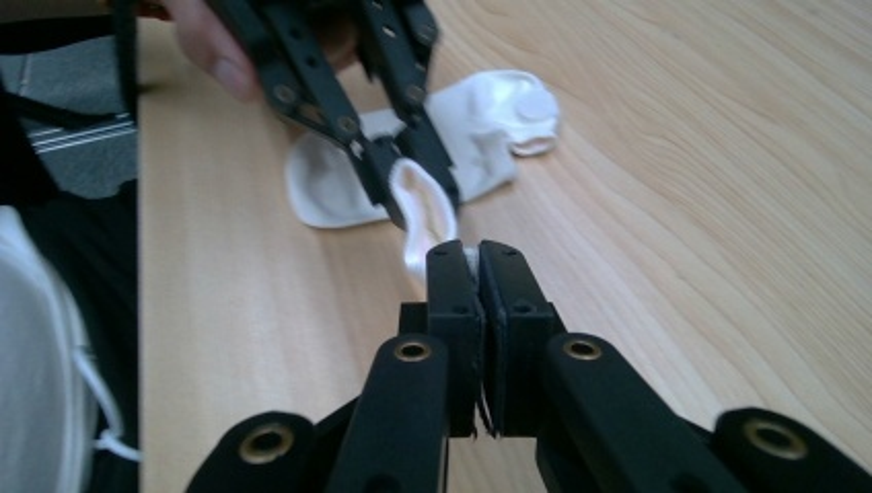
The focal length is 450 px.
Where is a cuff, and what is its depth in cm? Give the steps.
Position in the image: (426, 212)
Opposite edges: (405, 221), (453, 211)
Size in the image = √((453 - 405)² + (221 - 211)²) = 49 px
Physical size ≈ 1.9 cm
Depth = focal length × physical size / size in the image = 450 × 1.9 / 49 = 17.4 cm
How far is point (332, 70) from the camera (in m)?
0.169
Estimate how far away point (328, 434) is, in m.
0.062
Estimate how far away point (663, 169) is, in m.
0.244
